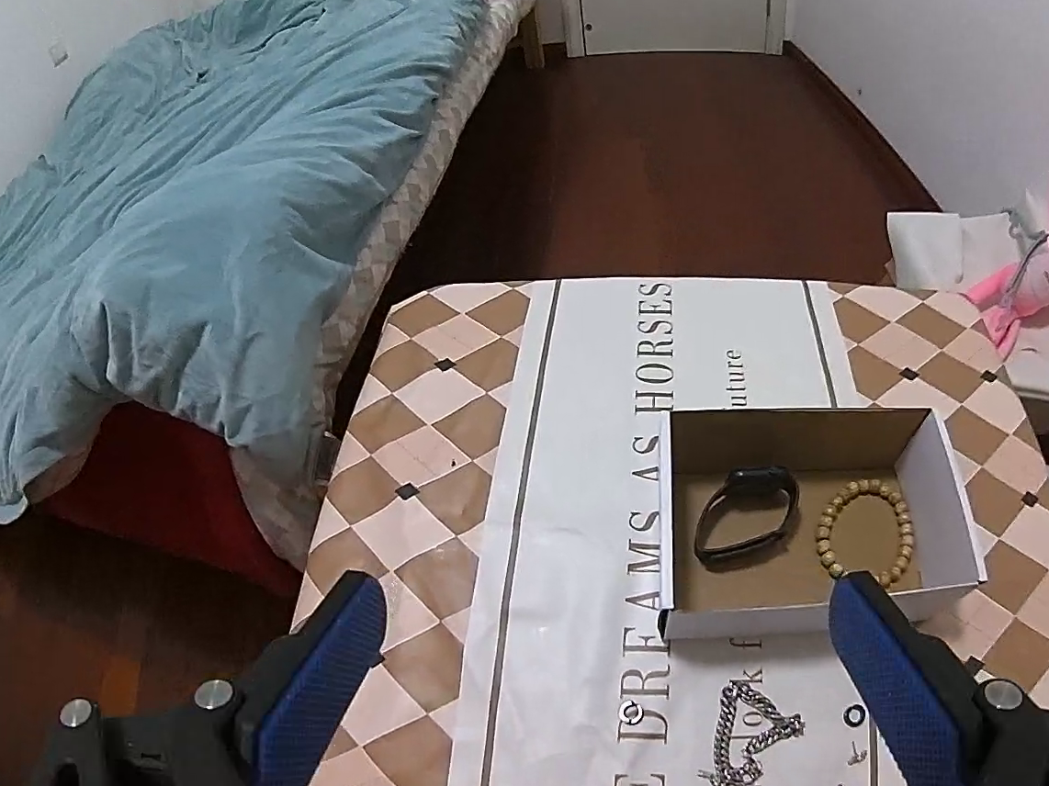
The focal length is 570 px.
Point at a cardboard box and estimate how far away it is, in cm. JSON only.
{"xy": [781, 587], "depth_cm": 33.0}
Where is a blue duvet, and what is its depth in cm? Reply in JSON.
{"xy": [168, 260], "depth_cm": 34.9}
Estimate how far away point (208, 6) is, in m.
1.20
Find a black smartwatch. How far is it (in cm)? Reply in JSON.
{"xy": [761, 479], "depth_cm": 34.6}
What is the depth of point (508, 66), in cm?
206.9
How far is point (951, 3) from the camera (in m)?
0.85
